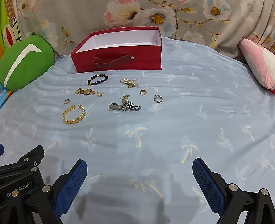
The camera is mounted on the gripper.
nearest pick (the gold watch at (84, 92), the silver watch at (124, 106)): the silver watch
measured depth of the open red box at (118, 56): 41.1 centimeters
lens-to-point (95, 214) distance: 13.5 centimeters
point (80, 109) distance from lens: 30.3 centimeters
